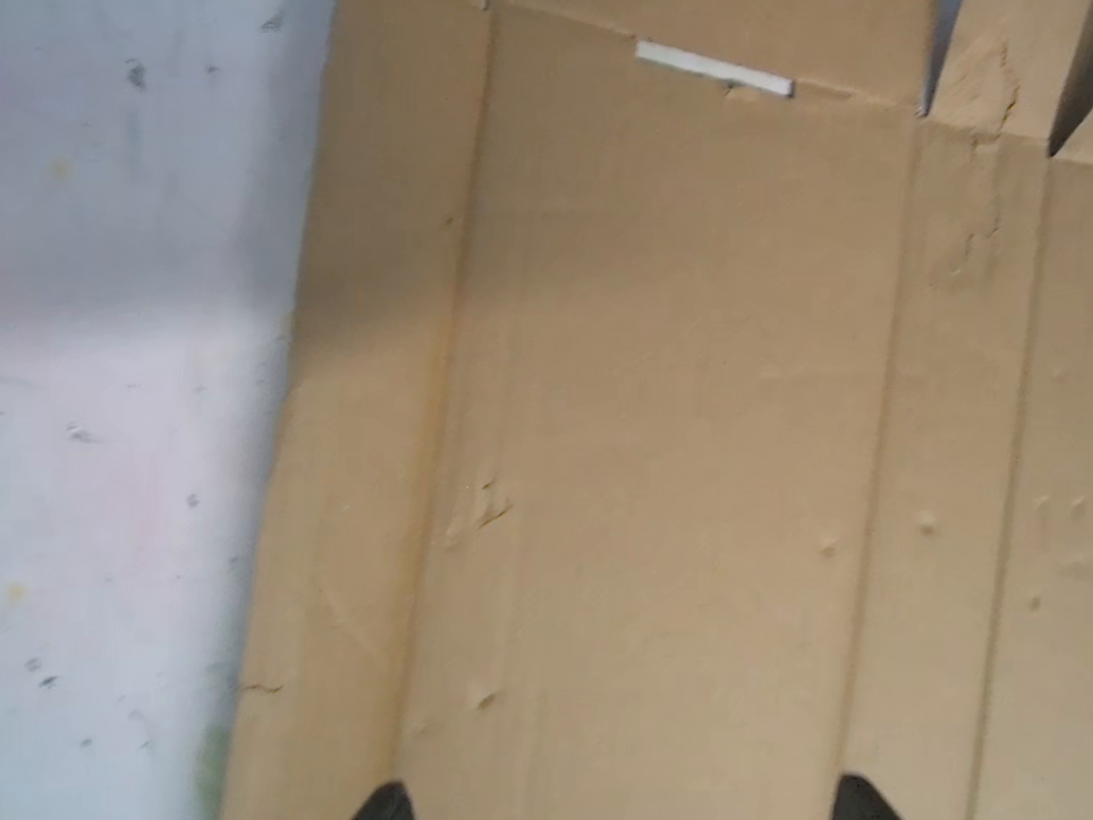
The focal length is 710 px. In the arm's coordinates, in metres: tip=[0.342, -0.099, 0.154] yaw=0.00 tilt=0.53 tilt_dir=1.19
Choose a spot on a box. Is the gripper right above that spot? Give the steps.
Box: at (823, 431)
Going straight down, the gripper lands at: (511, 575)
Error right in the image ~ 0.112 m
Error up in the image ~ 0.044 m
Image right, in the arm's axes = (cos(yaw), sin(yaw)) = (cos(0.00), sin(0.00)) = (1.000, 0.000)
Image up, in the arm's axes = (-sin(yaw), cos(yaw)) = (0.000, 1.000)
Move = error right * image right + error up * image up = 0.112 * (1.000, 0.000) + 0.044 * (0.000, 1.000) = (0.112, 0.044) m
Target = tip + move = (0.342, -0.099) + (0.112, 0.044) = (0.454, -0.055) m
Length of the move = sqrt(0.112**2 + 0.044**2) = 0.120 m
Lined up (within 0.02 m)? 0.120 >= 0.02, so no
